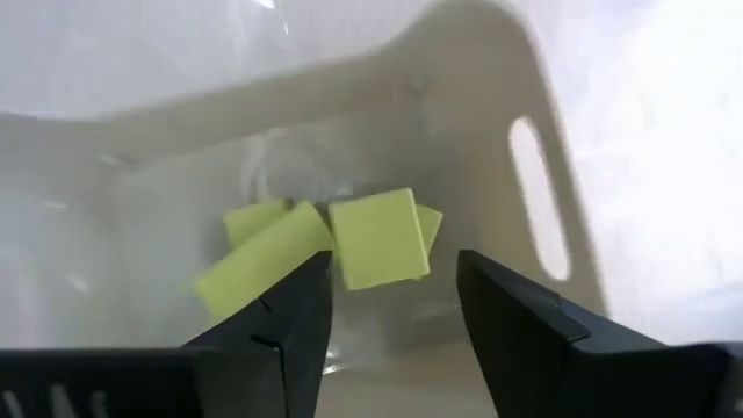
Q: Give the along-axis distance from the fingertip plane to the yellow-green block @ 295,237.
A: approx. 4.8 centimetres
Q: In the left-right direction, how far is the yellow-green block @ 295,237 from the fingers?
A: 4.1 centimetres left
